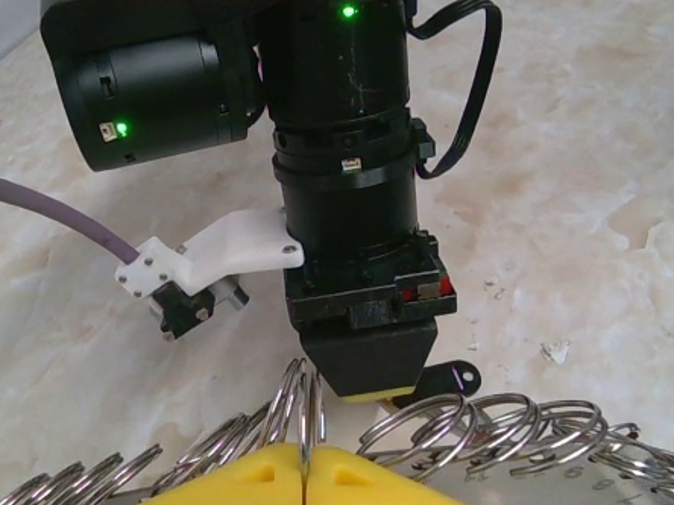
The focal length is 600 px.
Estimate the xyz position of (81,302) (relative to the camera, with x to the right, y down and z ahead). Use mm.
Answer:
(-171, 34, 389)

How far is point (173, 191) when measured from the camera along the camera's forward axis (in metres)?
0.45

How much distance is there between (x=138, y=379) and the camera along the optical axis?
0.34 metres

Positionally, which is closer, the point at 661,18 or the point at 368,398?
the point at 368,398

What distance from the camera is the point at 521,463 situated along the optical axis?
0.371 feet

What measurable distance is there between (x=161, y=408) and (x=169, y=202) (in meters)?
0.17

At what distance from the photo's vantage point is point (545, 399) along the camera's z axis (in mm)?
310

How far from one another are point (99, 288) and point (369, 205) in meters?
0.24

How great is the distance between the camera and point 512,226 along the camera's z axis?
0.39 metres

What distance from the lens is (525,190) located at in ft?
1.34

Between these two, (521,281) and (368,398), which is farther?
(521,281)

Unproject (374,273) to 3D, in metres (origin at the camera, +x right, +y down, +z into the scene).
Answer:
(0.014, 0.008, 0.238)

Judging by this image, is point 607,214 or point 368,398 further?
point 607,214

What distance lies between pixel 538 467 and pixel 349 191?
0.438 feet

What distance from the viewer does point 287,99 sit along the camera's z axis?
0.688ft

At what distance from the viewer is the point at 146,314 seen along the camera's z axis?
1.231ft

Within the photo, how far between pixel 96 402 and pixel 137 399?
0.03 meters

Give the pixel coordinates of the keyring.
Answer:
(554, 439)
